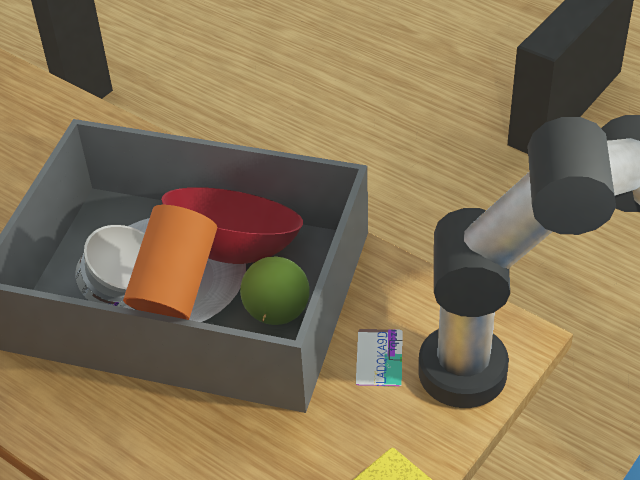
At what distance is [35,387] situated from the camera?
1424 millimetres

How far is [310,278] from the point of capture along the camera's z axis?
60.02 inches

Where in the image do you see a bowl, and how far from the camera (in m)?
(113, 255), 1.468 m

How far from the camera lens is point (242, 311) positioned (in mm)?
1490

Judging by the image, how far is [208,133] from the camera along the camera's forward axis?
9.209ft

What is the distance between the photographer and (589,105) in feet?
9.223

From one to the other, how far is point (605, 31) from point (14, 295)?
172.5cm

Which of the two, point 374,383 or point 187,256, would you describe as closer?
point 187,256

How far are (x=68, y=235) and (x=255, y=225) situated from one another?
254mm

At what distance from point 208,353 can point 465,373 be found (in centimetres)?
29.3

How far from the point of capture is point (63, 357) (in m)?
1.439

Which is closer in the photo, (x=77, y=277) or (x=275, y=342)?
(x=275, y=342)

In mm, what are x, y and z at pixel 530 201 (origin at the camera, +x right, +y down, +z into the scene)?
(207, -38, 1175)

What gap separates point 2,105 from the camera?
1795 millimetres

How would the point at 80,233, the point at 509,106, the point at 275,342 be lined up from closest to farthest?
the point at 275,342 < the point at 80,233 < the point at 509,106

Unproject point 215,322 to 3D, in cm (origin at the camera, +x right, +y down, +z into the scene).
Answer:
(-12.9, 10.2, 148.0)

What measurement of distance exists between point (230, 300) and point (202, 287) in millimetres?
56

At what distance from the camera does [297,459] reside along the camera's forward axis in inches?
52.75
